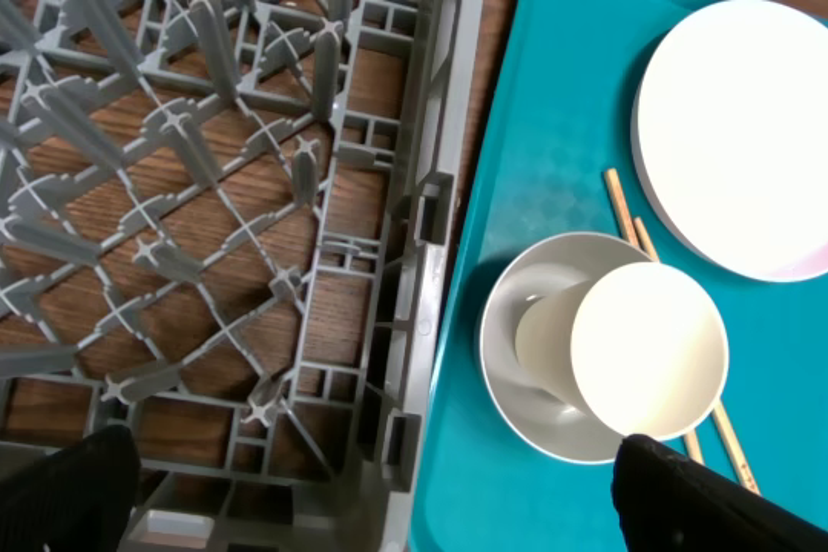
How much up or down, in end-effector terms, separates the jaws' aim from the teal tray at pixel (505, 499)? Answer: 17.3 centimeters down
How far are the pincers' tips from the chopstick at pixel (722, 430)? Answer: 30.9 centimeters
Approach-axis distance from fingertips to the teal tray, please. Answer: 13.4 centimeters
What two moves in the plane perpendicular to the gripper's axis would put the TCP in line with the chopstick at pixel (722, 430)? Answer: 21.5 centimeters right; 14.9 centimeters down
